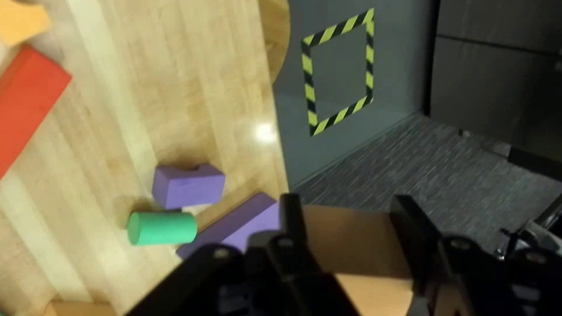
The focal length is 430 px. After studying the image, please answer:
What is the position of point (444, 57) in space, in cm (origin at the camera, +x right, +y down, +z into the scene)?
(89.7, -54.9, 238.4)

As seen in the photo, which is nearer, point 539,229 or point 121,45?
point 121,45

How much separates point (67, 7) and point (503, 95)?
228.9 cm

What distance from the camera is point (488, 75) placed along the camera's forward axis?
2.244m

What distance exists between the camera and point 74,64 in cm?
40.0

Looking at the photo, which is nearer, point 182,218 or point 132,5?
point 132,5

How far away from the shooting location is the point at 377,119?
7.409 ft

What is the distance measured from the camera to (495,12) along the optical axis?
208.9 cm

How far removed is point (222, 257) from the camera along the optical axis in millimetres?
114

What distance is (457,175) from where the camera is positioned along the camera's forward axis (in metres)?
3.102

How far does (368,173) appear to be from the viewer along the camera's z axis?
7.806 feet

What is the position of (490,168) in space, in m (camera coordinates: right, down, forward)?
(1.675, 0.088, 3.446)

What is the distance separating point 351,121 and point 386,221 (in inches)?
78.20

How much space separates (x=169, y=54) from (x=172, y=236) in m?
0.205

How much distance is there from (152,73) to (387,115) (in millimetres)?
1981

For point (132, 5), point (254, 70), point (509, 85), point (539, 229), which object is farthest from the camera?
point (539, 229)

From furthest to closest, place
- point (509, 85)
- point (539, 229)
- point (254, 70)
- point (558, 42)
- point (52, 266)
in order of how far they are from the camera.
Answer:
point (539, 229) > point (509, 85) > point (558, 42) > point (254, 70) > point (52, 266)

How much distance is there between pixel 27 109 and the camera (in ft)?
1.175

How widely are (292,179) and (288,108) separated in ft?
1.176

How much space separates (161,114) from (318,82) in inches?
57.72

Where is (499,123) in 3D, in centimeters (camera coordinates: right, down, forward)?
(116.8, -18.4, 231.9)

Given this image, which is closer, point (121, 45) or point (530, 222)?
point (121, 45)

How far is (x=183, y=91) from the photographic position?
480mm
